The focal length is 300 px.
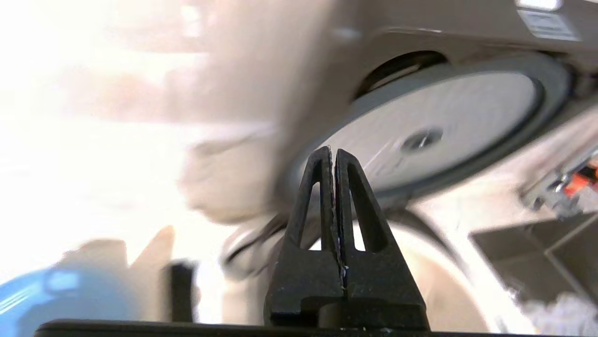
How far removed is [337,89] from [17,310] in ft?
1.682

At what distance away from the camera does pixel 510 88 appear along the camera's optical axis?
23.6cm

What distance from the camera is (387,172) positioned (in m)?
0.338

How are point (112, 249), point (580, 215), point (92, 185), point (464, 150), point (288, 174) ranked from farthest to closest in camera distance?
point (580, 215) → point (112, 249) → point (92, 185) → point (464, 150) → point (288, 174)

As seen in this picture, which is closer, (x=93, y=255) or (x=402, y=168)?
(x=402, y=168)

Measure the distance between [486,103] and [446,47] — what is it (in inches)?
4.07

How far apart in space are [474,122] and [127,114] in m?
0.374

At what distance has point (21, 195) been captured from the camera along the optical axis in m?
0.389

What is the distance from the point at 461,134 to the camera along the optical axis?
295mm

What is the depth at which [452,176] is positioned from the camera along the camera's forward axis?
38.0 cm

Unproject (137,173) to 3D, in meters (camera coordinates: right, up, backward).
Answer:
(-0.224, -0.002, -0.422)

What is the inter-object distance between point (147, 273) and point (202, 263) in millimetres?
82

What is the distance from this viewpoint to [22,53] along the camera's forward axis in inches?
11.31

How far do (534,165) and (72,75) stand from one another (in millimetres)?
945

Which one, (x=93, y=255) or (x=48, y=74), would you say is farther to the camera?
(x=93, y=255)

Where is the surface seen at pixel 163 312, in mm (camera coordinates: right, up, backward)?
(-196, -203, -441)

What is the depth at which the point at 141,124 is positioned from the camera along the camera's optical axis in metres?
0.373

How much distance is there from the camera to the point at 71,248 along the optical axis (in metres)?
0.468

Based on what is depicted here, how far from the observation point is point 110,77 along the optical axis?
1.068 feet

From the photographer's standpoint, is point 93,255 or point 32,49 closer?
point 32,49

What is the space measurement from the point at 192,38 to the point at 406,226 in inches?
13.41

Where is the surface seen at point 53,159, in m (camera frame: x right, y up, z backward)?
(-0.299, 0.015, -0.370)

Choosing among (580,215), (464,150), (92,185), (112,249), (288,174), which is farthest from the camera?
(580,215)
